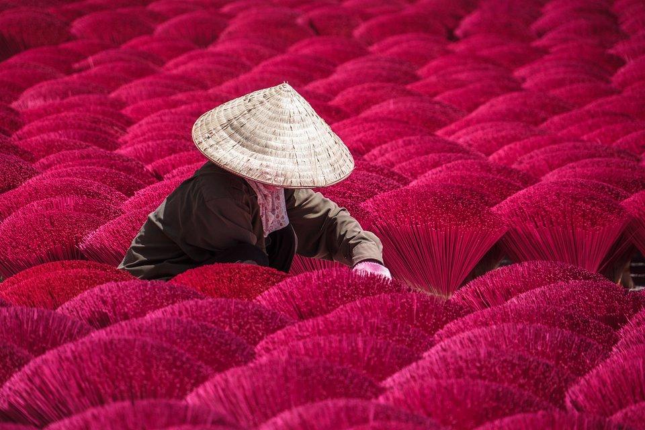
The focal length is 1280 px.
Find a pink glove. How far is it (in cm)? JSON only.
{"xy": [372, 269], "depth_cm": 344.7}
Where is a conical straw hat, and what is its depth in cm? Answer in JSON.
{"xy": [273, 140], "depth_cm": 336.1}
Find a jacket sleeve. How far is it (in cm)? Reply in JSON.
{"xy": [329, 230], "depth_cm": 363.5}
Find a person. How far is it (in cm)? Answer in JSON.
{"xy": [256, 194], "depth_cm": 344.8}
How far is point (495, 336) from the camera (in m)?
2.786
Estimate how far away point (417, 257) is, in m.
3.875
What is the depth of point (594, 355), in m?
2.798
